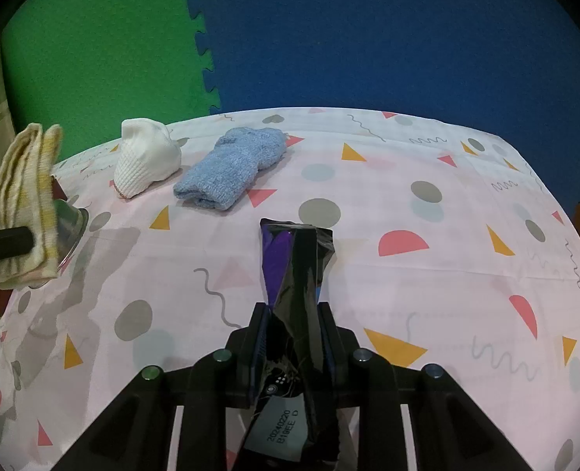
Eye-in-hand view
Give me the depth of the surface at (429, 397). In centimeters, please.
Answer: 5
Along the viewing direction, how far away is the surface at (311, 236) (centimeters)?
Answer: 13
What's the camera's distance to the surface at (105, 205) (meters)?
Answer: 0.22
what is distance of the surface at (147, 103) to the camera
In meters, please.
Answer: 0.35
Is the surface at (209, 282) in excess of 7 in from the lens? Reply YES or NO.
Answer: NO
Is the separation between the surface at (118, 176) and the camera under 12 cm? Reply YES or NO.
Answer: NO
